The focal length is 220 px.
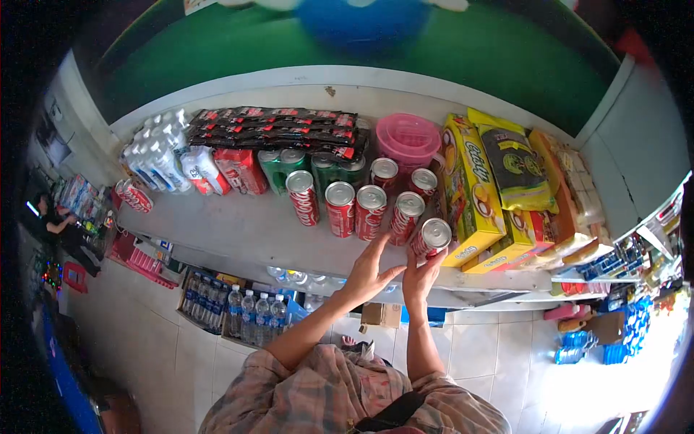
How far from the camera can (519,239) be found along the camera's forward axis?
1.013 feet

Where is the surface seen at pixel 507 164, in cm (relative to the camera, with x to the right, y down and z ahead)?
(28.6, -12.9, 34.0)

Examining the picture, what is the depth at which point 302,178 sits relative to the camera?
403 millimetres

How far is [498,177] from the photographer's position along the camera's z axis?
336 mm

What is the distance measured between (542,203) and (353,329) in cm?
119.2

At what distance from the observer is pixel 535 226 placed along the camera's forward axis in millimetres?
320

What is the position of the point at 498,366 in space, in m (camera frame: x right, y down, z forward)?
(1.053, 1.012, 1.191)

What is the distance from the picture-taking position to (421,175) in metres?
0.424

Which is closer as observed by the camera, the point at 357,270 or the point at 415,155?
the point at 357,270

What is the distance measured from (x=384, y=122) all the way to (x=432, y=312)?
1.059 metres

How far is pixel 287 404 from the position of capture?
7.86 inches

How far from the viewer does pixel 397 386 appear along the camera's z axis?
26.1 centimetres

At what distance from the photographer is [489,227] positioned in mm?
316

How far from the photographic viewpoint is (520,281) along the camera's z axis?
48.2 centimetres

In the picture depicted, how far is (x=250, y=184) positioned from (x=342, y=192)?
10.13 inches

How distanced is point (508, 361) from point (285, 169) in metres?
1.893

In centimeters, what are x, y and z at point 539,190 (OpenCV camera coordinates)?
(34.2, -8.0, 31.1)

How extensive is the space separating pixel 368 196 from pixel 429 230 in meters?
0.123

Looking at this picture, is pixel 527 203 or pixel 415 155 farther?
pixel 415 155

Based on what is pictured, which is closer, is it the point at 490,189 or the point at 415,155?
the point at 490,189

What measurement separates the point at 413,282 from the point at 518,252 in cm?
21.7
